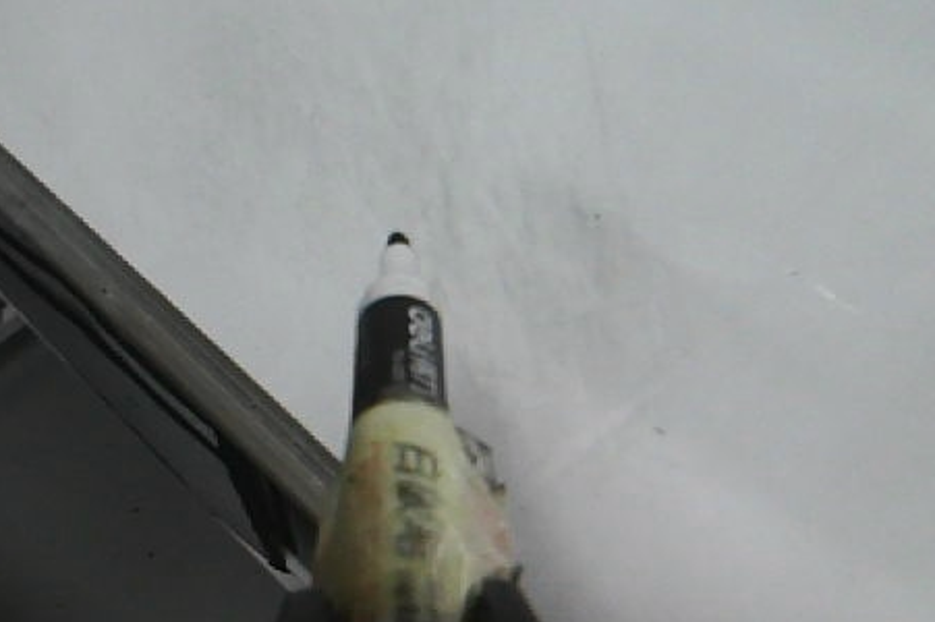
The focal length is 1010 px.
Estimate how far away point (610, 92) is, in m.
0.228
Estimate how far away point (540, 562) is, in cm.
26.0
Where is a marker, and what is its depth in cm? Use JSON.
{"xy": [413, 533], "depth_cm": 11.9}
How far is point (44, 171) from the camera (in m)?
0.341
